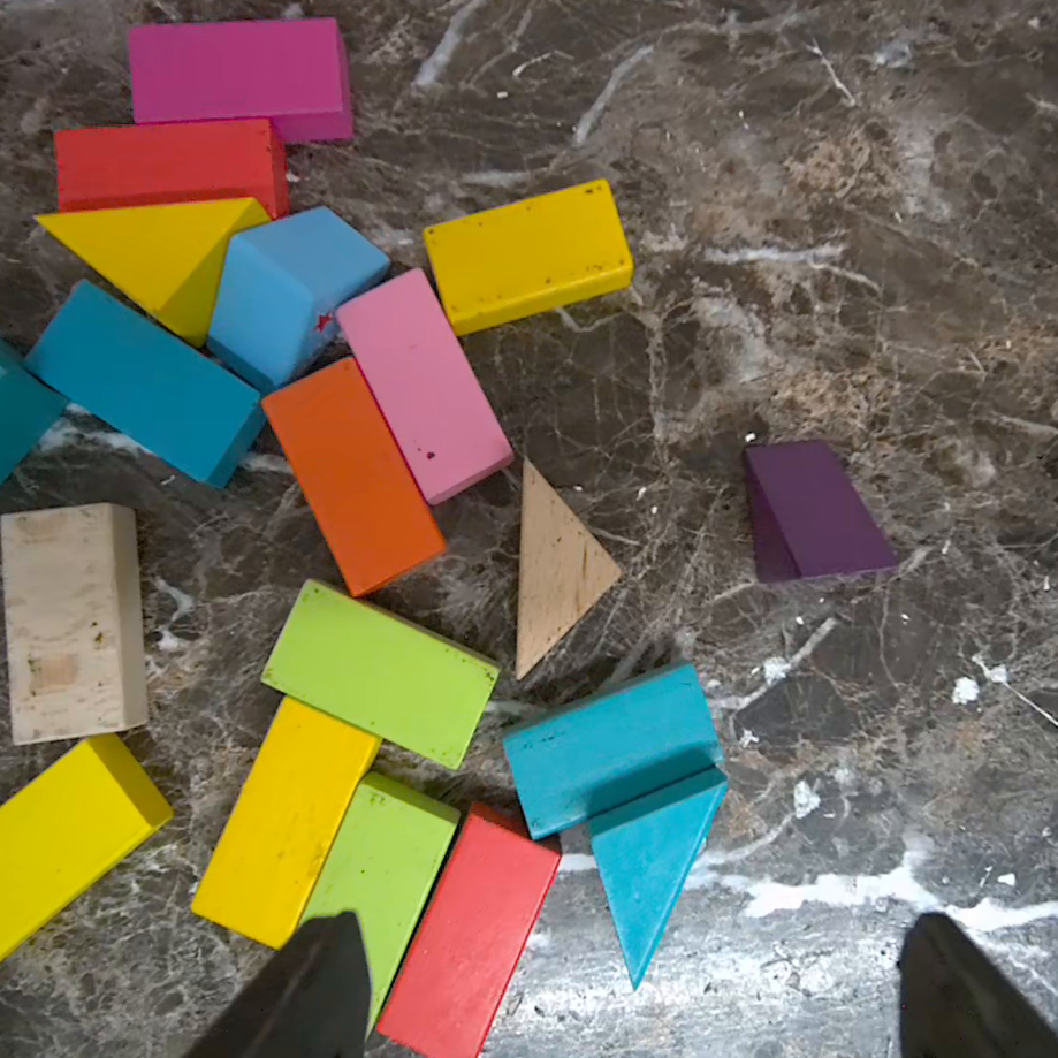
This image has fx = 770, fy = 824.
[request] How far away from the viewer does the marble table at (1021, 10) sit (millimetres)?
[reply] It's roughly 277 mm from the lens.
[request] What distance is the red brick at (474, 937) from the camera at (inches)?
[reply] It's about 8.5 in away.
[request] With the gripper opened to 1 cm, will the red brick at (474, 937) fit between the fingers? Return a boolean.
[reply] false
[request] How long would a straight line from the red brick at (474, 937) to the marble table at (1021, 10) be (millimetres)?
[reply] Best guess: 342 mm.
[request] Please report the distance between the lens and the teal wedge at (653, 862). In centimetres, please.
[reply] Its depth is about 20.9 cm.
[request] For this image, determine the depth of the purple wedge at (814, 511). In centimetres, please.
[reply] Estimated at 22.8 cm.
